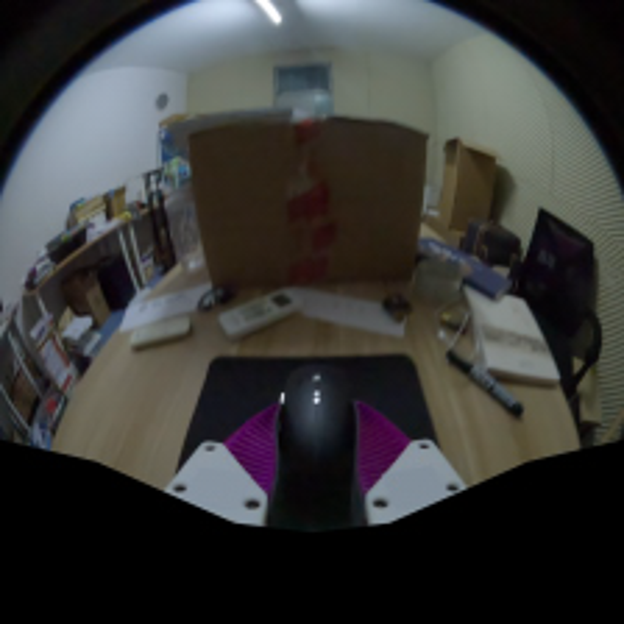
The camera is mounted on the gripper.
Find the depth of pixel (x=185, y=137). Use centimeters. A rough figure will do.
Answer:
30 centimeters
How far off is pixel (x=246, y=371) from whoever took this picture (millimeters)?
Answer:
284 millimeters
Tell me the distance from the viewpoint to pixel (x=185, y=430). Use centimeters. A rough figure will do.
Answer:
22 centimeters
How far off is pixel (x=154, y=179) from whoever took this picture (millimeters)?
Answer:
2011 millimeters
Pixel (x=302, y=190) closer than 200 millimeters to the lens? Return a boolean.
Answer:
false
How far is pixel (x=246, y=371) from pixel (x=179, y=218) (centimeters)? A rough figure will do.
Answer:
38 centimeters
